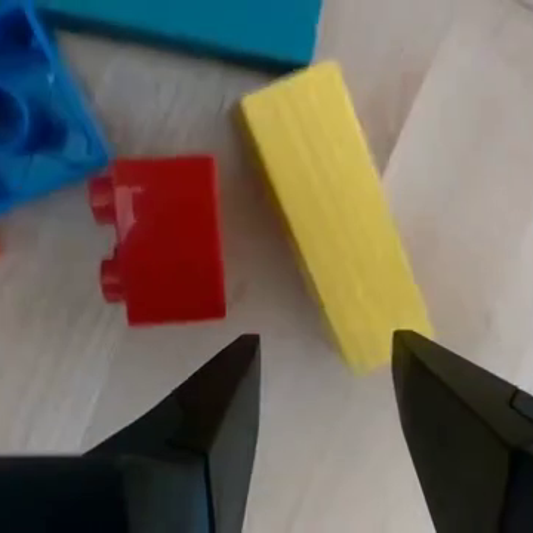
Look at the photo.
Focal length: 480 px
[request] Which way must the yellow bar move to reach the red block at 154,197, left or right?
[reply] left
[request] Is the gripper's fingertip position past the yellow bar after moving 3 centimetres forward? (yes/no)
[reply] yes
